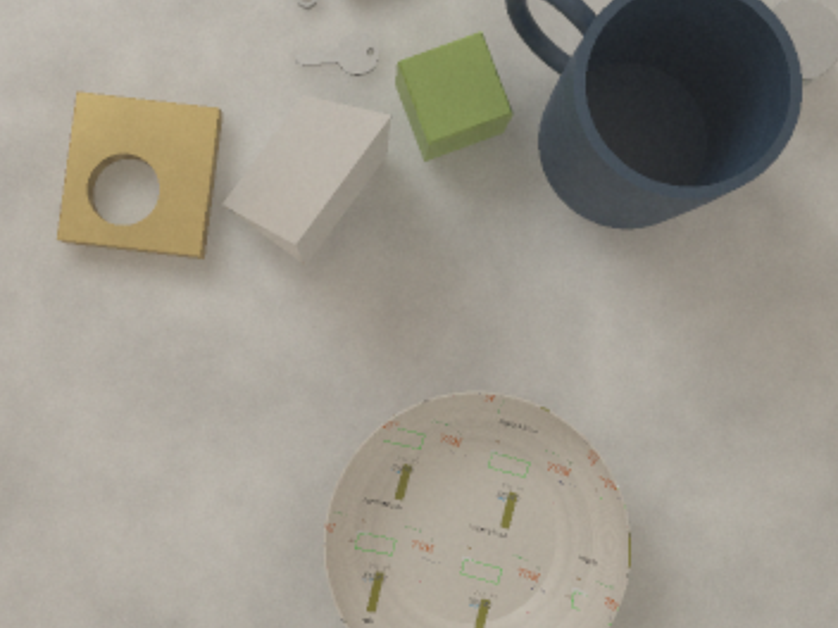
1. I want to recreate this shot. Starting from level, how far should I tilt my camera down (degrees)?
85
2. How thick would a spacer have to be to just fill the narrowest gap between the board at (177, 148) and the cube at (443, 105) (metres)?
0.087
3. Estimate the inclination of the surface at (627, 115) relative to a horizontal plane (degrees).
0
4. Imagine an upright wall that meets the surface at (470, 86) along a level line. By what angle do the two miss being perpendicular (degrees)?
0
